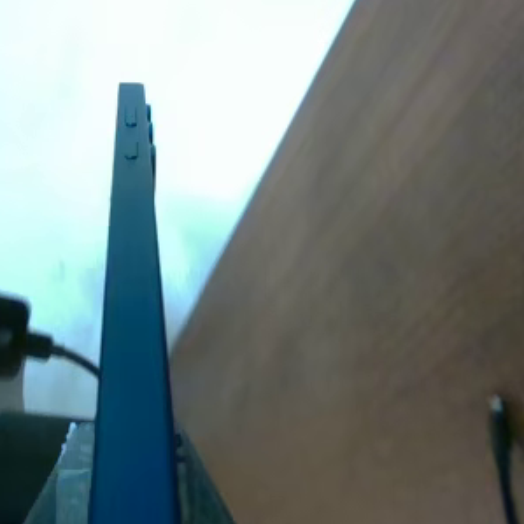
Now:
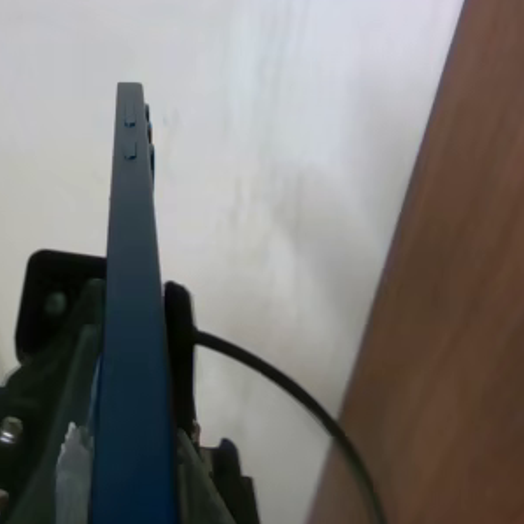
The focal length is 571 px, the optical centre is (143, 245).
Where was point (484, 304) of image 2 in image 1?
[301, 258]
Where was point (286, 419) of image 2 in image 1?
hidden
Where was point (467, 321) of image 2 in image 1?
[285, 270]
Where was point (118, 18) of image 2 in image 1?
out of view
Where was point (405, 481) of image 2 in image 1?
[211, 389]
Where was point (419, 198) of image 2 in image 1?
[279, 157]
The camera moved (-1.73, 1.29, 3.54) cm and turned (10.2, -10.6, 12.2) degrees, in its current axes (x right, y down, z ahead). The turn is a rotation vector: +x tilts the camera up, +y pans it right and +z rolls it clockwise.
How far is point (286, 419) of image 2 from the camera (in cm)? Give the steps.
Same point in image 1: hidden, so can't triangulate
Depth ≈ 67.0 cm
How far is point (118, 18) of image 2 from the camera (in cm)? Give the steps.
Same point in image 1: out of view, so can't triangulate
Depth ≈ 36.2 cm
